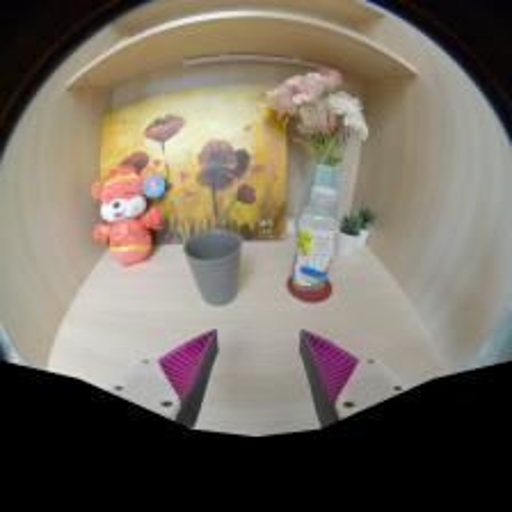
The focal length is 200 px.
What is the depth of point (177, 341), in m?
0.264
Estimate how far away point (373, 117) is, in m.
0.366
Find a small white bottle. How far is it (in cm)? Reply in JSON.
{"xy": [318, 229], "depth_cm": 28.2}
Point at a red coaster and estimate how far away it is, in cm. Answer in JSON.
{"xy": [323, 293], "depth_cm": 35.4}
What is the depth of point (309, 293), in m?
0.353
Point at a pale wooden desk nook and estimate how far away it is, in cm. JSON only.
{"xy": [120, 316], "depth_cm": 28.6}
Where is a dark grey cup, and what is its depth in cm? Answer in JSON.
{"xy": [213, 264], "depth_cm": 26.0}
